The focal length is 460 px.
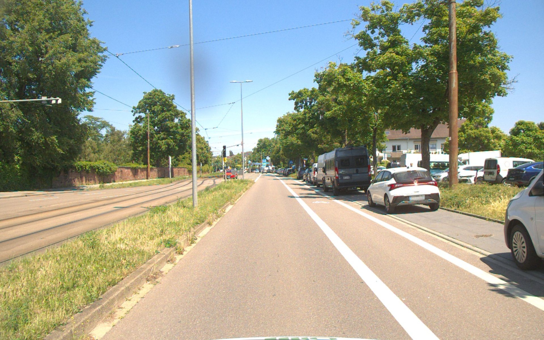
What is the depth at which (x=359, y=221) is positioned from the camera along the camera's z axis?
13.4 meters

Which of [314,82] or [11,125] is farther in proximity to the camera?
[314,82]

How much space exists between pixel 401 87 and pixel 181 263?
56.5 ft

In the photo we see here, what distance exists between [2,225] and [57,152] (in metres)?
22.6

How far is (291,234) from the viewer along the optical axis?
10.9 m

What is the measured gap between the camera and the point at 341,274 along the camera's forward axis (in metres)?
6.77

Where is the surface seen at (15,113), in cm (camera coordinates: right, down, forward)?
(-1868, -365, 3275)

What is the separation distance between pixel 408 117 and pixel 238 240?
12371 mm

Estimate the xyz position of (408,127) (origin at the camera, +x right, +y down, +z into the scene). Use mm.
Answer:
(6060, -1728, 20914)

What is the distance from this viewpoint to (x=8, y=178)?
35007 mm

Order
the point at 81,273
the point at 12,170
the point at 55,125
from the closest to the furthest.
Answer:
the point at 81,273 → the point at 12,170 → the point at 55,125

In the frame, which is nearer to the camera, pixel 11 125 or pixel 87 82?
pixel 11 125

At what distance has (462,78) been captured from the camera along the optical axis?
1833 centimetres

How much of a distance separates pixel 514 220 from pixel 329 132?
3422 cm

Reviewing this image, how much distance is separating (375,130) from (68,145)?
2445 cm

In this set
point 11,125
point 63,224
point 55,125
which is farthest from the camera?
point 55,125

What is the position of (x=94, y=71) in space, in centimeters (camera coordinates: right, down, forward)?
(-1482, -741, 3722)

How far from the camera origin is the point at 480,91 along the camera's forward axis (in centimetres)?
1980

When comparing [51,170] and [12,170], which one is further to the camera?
[51,170]

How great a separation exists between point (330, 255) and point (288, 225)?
4313mm

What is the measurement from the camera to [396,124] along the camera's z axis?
21.0 meters

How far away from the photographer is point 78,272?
17.6ft

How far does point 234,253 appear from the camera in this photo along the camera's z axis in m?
8.61
